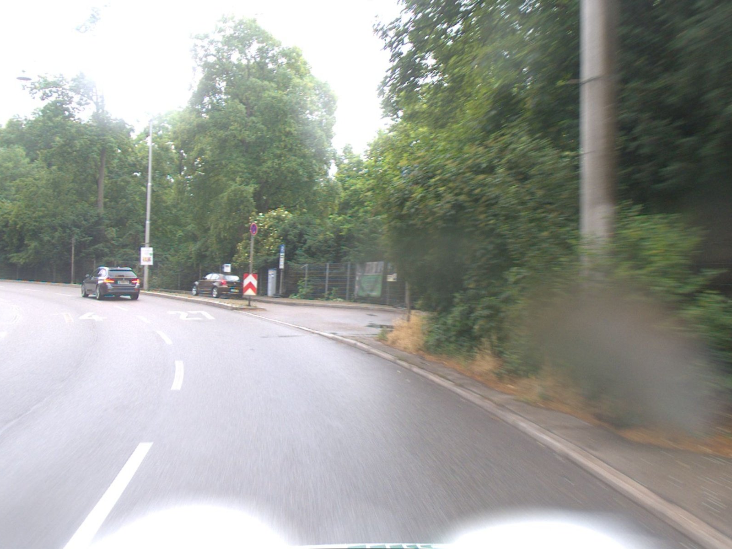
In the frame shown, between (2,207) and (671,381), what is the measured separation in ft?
216

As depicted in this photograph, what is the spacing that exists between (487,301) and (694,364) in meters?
4.69

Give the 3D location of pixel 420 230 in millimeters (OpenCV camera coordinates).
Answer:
(968, -744, 13186)

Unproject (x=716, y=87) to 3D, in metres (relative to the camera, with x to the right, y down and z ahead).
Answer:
(3.62, -1.84, 7.61)

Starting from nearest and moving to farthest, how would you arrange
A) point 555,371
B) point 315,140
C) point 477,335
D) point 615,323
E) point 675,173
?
point 615,323
point 675,173
point 555,371
point 477,335
point 315,140

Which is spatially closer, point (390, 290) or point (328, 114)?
point (390, 290)

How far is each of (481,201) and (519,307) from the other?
78.3 inches

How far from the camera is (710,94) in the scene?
716 centimetres

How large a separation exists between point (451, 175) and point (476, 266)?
1.65 m

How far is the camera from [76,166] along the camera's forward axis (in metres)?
69.4

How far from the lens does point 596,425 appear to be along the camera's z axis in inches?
276

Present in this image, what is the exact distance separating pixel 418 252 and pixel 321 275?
98.0 ft

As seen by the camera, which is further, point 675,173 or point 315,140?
point 315,140

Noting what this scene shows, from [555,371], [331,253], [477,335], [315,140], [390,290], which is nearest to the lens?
[555,371]

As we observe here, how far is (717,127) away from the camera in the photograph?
7344 mm

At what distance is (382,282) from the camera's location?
1321 inches

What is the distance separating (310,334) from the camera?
1766 centimetres

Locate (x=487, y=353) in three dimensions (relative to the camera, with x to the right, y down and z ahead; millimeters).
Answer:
(1813, 1118, 10971)

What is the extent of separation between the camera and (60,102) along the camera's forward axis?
59.5 m

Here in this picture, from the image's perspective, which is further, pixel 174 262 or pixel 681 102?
pixel 174 262

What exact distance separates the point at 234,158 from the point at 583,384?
4289 centimetres

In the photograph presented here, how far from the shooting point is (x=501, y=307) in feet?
37.4

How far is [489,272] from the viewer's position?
11.7m
